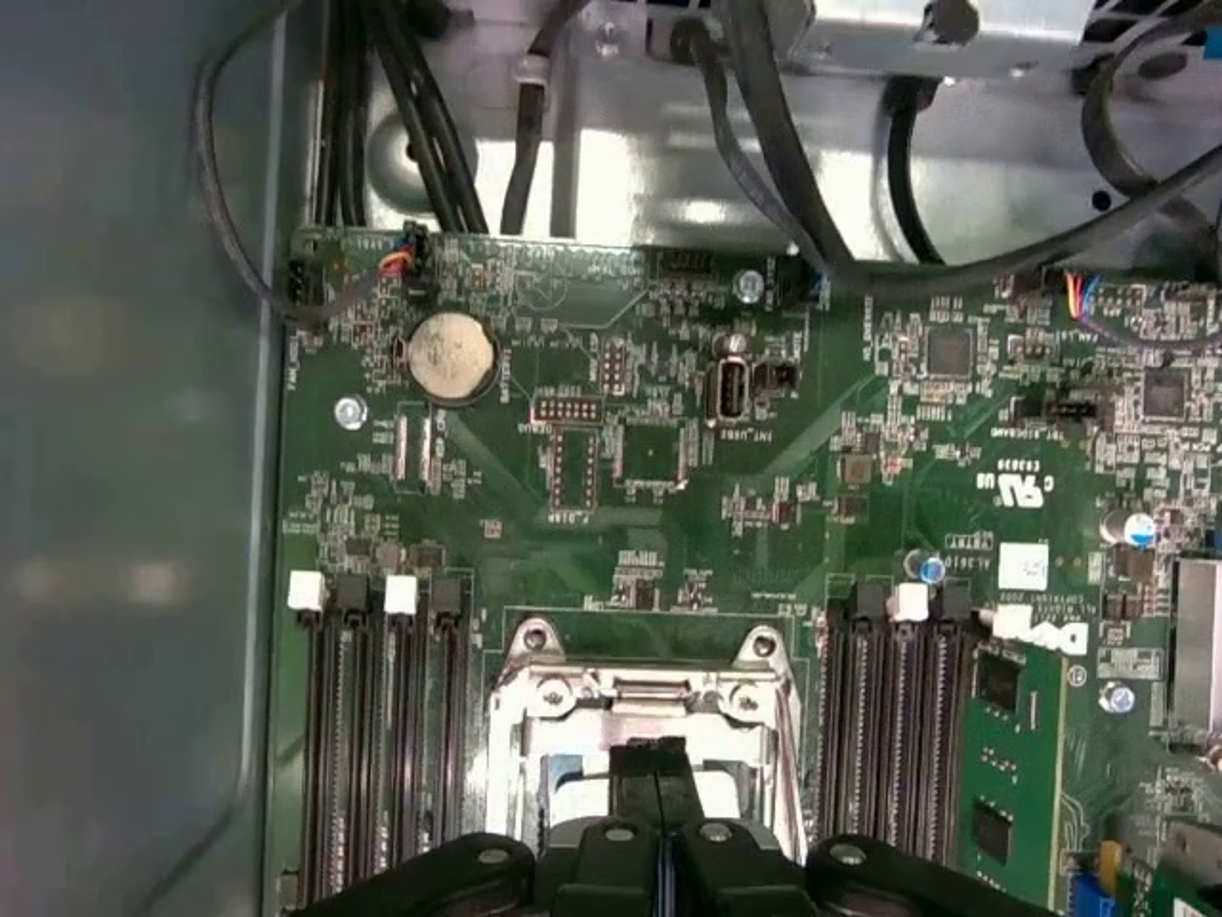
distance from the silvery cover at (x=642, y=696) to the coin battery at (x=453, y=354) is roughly 92 mm
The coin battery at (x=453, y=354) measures 20 mm across.
